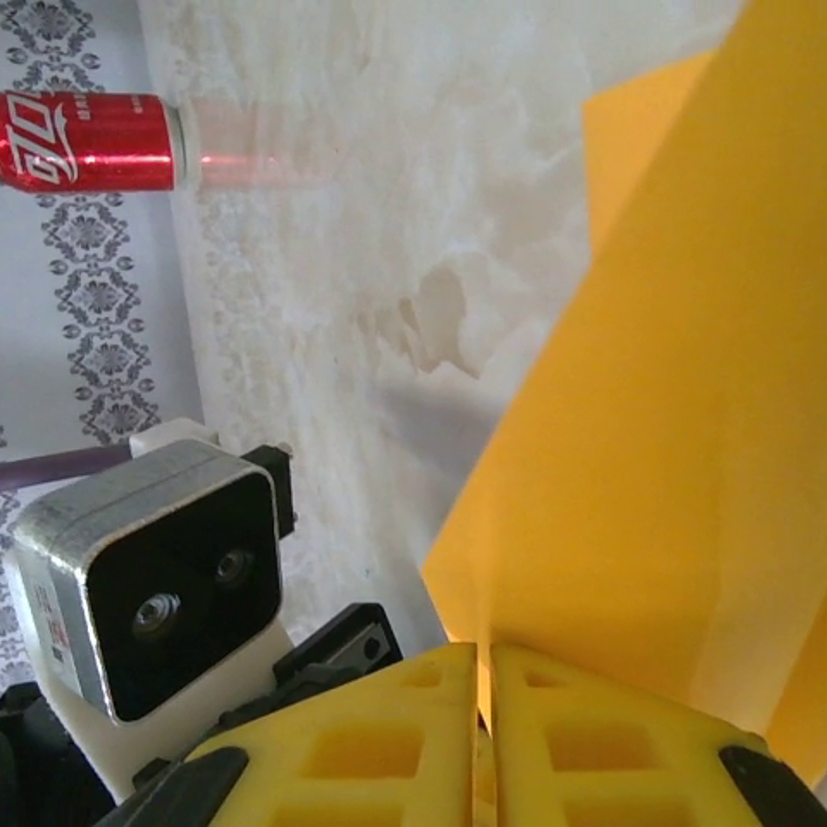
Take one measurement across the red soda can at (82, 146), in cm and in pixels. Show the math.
True span ≈ 6.2 cm
Opposite edges: (82, 93), (82, 192)
Span in pixels = 192 − 93 = 99 px
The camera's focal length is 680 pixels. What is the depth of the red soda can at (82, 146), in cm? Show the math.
Depth = focal length × true span ÷ span in pixels = 680 × 6.2 ÷ 99 = 42.6 cm
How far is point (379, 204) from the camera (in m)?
0.193
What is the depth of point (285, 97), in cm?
25.5
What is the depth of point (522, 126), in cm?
12.8
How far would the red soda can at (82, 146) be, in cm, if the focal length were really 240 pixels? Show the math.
Depth = focal length × true span ÷ span in pixels = 240 × 6.2 ÷ 99 = 15.0 cm
